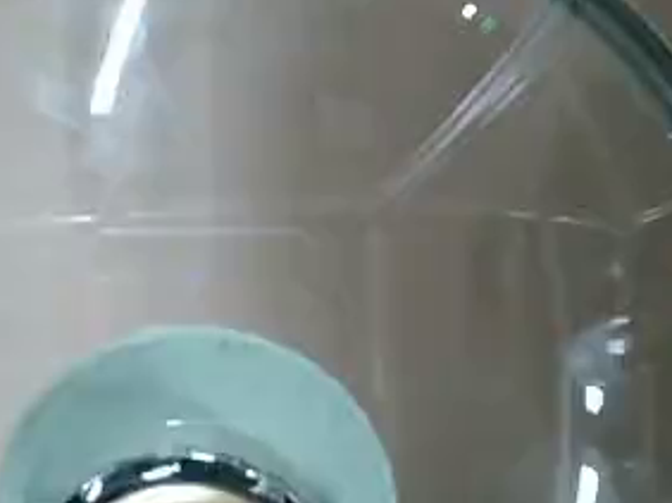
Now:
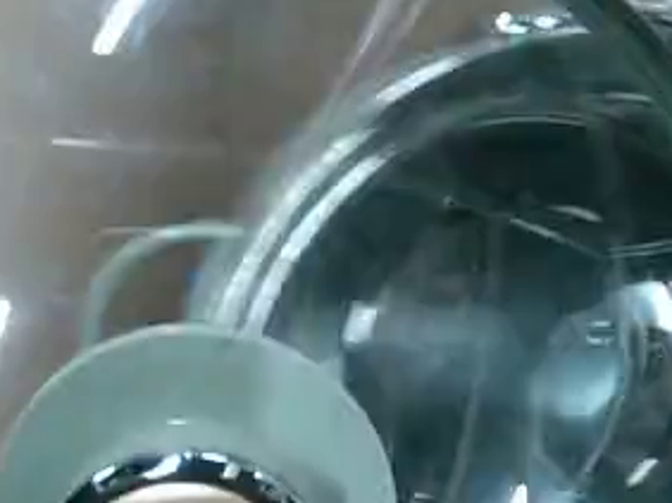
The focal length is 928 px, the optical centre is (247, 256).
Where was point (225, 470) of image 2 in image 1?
moved
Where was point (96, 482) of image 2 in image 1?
moved
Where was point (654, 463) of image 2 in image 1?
out of view
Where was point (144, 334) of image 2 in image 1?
moved
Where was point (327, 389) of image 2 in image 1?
moved
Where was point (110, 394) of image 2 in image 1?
moved
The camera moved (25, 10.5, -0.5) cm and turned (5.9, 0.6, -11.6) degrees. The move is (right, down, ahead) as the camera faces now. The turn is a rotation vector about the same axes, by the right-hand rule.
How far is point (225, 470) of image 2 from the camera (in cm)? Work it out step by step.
Same point in image 1: it moved, so can't triangulate
Depth ≈ 13.2 cm
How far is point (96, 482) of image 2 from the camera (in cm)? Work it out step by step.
Same point in image 1: it moved, so can't triangulate
Depth ≈ 13.2 cm
